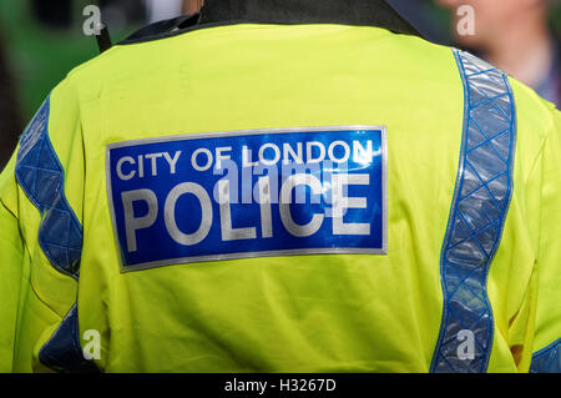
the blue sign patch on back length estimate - 0.3 metres
